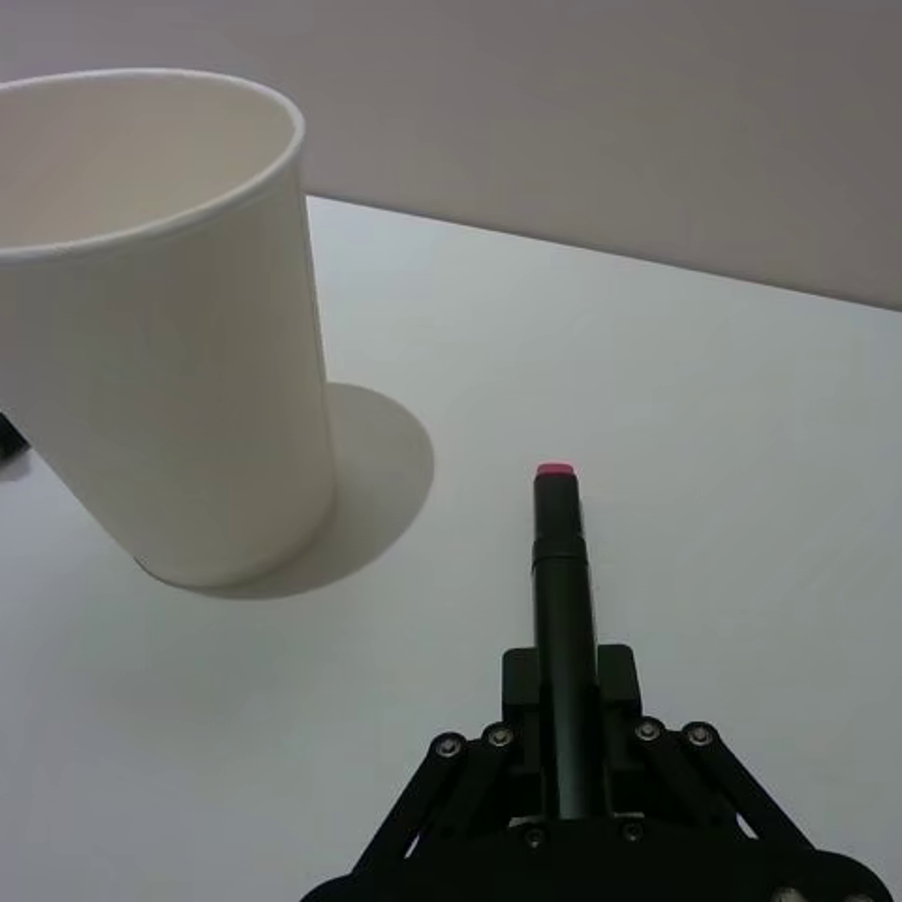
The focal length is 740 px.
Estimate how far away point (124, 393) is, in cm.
15.2
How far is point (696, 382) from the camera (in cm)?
28.6
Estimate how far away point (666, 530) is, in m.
0.24
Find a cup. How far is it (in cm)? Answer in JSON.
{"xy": [141, 320], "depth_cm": 14.0}
